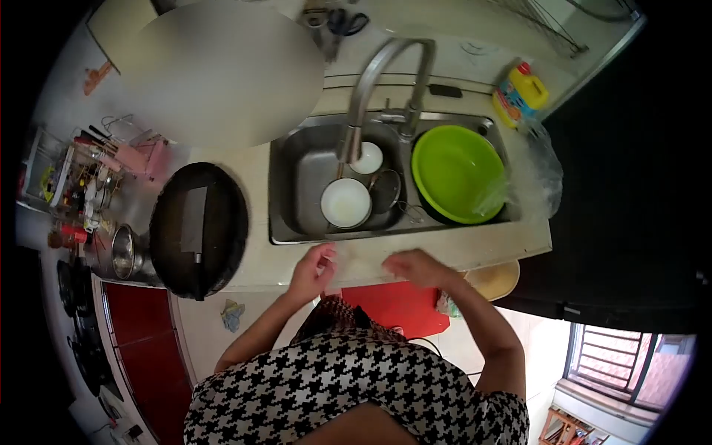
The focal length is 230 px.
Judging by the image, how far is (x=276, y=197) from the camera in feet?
1.94

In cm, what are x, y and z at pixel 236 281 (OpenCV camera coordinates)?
(-32.3, 14.1, 50.4)

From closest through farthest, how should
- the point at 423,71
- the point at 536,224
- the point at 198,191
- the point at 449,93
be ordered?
the point at 423,71 < the point at 198,191 < the point at 536,224 < the point at 449,93

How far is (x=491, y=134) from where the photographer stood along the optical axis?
0.64m

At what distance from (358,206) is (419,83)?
0.38m

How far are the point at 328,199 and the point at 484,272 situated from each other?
0.60 metres

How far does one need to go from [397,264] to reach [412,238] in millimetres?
126

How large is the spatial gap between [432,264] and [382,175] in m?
0.44

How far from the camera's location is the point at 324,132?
2.265 feet

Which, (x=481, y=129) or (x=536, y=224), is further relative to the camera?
(x=481, y=129)

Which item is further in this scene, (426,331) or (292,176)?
(426,331)

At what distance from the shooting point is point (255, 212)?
538mm

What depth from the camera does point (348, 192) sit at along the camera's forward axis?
650 millimetres

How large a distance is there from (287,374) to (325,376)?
0.138 ft

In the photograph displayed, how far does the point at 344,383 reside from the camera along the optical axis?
21.3 centimetres

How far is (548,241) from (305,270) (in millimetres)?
721

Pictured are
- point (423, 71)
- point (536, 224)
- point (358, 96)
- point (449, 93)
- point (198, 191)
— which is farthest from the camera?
point (449, 93)

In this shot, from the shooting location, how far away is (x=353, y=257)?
530mm

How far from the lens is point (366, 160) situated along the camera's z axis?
705 mm

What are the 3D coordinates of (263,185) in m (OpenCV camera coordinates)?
(-0.262, -0.105, 0.549)

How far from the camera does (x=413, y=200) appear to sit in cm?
60.1

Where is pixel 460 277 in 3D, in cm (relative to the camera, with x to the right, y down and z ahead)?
(17.2, 9.1, 37.1)
